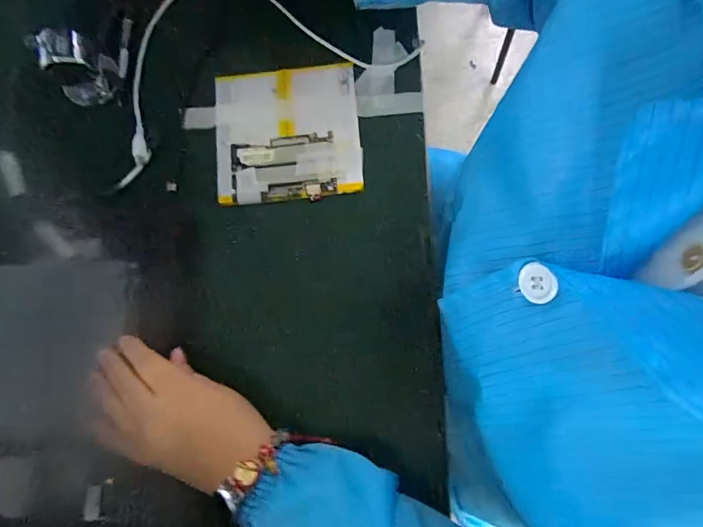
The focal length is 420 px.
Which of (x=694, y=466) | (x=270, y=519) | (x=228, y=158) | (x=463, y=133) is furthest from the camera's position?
(x=463, y=133)

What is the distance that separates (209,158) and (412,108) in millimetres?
190

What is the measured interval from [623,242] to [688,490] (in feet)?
0.307

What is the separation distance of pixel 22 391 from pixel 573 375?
401mm

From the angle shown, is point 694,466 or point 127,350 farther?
point 127,350

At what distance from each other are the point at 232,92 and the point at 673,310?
0.372 m

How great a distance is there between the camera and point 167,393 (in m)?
0.288

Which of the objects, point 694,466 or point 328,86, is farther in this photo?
point 328,86

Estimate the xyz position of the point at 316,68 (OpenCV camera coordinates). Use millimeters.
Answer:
(-32, -180, 387)

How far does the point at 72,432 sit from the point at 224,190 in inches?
9.04

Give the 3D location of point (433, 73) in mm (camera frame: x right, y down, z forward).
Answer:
(234, -547, 1194)

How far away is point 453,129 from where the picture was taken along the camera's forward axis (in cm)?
120.7

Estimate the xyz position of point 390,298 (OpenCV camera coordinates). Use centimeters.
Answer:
(3.4, 3.0, 36.6)

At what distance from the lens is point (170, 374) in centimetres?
30.0

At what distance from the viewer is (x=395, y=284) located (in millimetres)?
366

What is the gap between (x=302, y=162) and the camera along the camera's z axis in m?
0.368

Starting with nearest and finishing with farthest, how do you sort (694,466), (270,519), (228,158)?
(694,466), (270,519), (228,158)

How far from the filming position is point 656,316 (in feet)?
0.509

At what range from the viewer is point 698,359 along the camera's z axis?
0.142 metres

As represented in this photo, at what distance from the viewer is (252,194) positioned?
369mm

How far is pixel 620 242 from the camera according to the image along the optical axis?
0.547 feet
